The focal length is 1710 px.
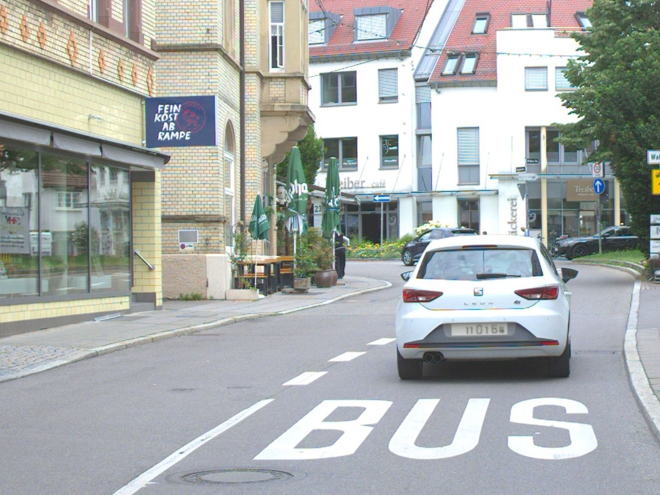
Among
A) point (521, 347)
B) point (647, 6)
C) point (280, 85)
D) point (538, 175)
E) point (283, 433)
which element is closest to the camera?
point (283, 433)

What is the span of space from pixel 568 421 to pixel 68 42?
14.6 metres

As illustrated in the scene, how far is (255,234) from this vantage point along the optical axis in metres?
37.9

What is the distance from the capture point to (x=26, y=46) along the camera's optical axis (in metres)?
24.1

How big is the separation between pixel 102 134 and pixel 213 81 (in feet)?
35.8

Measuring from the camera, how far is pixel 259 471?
36.2 feet

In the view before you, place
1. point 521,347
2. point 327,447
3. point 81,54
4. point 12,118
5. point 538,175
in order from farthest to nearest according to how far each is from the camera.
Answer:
point 538,175, point 81,54, point 12,118, point 521,347, point 327,447

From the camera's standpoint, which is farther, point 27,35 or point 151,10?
point 151,10

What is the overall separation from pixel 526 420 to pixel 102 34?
16.0 metres

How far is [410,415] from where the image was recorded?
46.3 ft

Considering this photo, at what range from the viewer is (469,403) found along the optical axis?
49.7 ft

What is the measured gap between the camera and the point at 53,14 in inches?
1000

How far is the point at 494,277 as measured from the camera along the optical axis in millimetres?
16107

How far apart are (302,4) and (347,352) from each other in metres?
23.3

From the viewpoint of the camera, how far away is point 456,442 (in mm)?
12223

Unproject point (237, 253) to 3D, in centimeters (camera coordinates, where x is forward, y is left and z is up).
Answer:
(3813, 206, -15)

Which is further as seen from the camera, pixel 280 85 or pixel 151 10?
pixel 280 85

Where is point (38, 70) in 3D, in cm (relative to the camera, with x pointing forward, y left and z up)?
(2447, 415, 251)

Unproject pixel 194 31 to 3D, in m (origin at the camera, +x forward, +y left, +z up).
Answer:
(38.15, 3.02, 4.78)

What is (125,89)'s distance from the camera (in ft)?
94.7

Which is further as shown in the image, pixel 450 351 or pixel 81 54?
pixel 81 54

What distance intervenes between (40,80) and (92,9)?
121 inches

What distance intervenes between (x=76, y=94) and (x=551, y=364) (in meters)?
12.0
